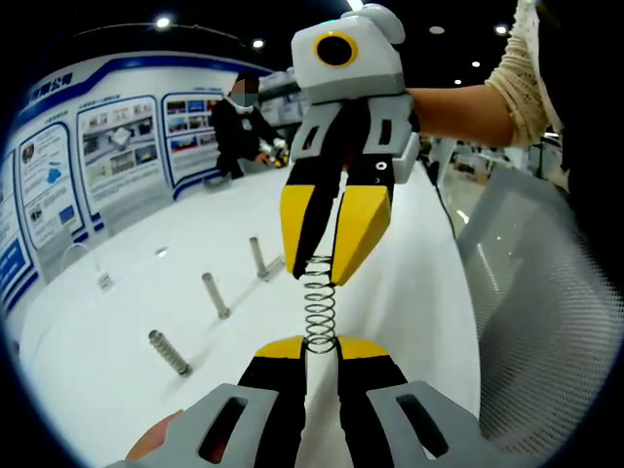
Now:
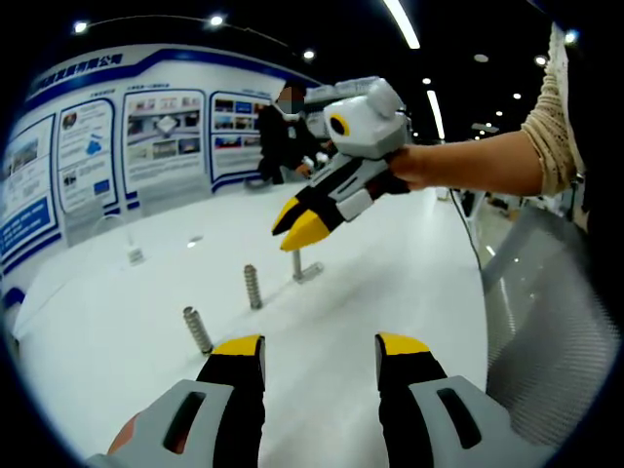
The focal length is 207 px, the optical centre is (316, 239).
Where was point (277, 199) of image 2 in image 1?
[239, 193]
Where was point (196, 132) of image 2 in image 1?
[151, 138]
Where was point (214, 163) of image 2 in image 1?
[172, 167]
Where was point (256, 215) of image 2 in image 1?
[220, 213]
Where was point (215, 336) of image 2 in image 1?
[189, 355]
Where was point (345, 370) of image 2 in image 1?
[326, 371]
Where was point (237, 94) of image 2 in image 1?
[188, 93]
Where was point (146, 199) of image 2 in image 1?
[111, 217]
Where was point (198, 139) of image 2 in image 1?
[154, 146]
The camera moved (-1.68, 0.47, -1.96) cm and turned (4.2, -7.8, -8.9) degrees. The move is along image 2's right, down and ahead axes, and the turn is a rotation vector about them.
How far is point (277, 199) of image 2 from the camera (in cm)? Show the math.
In image 1: (239, 193)
Lens distortion: small
Corrected for the turn = (239, 193) rotated by (-4.2, 7.8, 8.9) degrees = (277, 201)
Disparity in y = 201 − 199 = 2 px, too small to triangulate
Depth by eye ≈ 89.1 cm
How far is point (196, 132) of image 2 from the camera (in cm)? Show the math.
In image 1: (151, 138)
Lens distortion: too large to triangulate
Depth by eye ≈ 172.1 cm
